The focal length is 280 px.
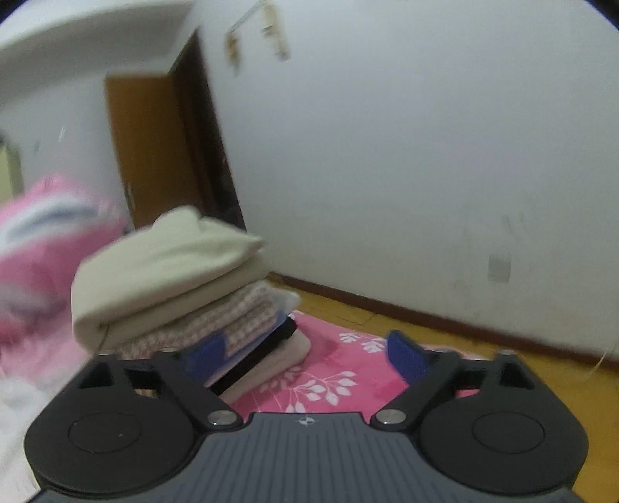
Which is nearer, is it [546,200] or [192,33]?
[546,200]

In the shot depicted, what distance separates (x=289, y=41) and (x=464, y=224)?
3.607ft

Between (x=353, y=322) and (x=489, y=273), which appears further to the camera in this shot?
(x=353, y=322)

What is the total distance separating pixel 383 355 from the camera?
36.8 centimetres

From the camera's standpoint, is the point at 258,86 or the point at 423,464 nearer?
the point at 423,464

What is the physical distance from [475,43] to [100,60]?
2934 millimetres

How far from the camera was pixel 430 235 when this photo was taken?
1019 millimetres

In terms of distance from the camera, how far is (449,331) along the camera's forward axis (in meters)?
1.13

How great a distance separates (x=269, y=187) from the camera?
163.8 cm

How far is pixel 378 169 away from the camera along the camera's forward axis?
1064 mm

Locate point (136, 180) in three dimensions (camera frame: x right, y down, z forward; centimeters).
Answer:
(-140.4, -69.4, 200.1)

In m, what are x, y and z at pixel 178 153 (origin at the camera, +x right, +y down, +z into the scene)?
(-1.150, -0.987, 2.256)

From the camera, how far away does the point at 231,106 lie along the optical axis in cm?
158.2

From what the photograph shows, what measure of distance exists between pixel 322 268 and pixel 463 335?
82.2cm

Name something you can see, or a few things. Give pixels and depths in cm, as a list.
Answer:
- brown door (154, 146): 209.0 cm
- white wall (386, 154): 100.6 cm

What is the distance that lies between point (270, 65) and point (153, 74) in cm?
163.2

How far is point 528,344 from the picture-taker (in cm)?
84.4

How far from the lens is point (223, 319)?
295 millimetres
